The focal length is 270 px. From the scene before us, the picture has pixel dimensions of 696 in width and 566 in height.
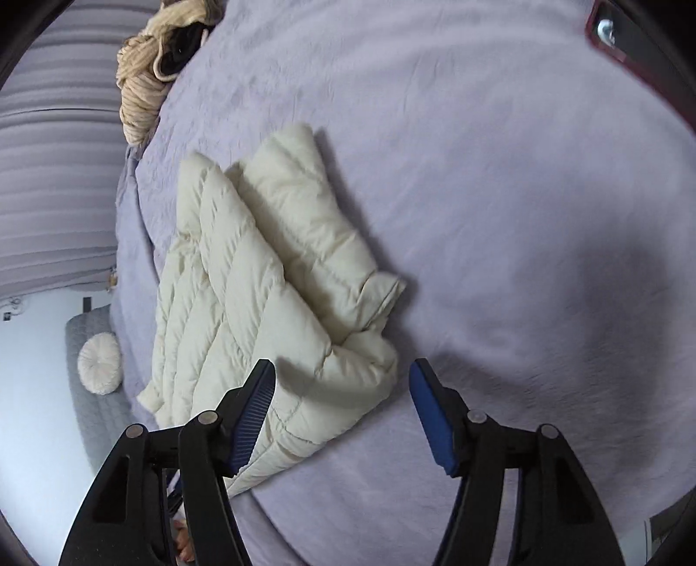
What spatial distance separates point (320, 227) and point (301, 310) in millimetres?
44

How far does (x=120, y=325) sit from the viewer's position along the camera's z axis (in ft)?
3.601

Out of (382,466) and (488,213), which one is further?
(382,466)

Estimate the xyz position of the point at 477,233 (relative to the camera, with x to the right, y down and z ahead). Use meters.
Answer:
(0.071, -0.032, 0.124)

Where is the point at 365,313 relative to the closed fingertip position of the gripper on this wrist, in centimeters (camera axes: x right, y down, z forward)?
(1.0, -2.8, -0.3)

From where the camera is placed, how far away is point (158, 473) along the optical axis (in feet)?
0.174

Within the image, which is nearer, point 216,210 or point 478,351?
point 478,351

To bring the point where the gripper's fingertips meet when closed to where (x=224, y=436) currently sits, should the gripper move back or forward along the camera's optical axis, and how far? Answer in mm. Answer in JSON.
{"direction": "back", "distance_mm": 62}

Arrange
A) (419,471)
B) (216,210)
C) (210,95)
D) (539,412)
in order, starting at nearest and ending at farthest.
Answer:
(539,412) → (419,471) → (216,210) → (210,95)

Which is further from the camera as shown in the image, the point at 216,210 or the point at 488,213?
the point at 216,210

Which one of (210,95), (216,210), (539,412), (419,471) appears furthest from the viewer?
(210,95)

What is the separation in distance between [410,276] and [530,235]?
2.83 inches

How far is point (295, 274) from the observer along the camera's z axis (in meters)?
0.141

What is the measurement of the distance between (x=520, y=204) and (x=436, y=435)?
4.42 inches

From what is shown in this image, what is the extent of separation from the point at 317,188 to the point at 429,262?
0.248 feet

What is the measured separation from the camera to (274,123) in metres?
0.203

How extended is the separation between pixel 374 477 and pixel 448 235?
157 millimetres

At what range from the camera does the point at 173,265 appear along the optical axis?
0.227 meters

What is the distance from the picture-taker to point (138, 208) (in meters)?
0.598

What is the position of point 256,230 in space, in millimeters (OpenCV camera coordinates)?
(-49, -37, 144)

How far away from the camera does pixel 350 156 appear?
0.550 ft

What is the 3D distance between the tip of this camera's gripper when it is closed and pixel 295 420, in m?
0.042

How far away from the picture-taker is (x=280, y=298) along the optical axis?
0.128 metres

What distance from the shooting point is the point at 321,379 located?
119 mm

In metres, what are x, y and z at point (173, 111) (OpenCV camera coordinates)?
(-0.461, -0.504, 0.486)

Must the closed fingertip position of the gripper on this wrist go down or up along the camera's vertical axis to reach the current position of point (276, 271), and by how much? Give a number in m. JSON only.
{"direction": "up", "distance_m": 0.048}

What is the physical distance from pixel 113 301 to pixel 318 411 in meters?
1.779
